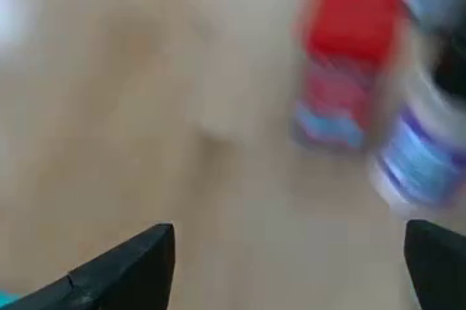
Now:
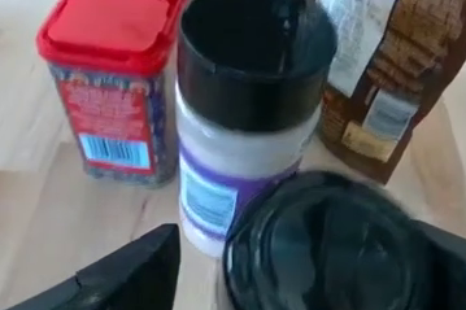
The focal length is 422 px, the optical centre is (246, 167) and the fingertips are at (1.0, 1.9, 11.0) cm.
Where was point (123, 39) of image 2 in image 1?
[366, 32]
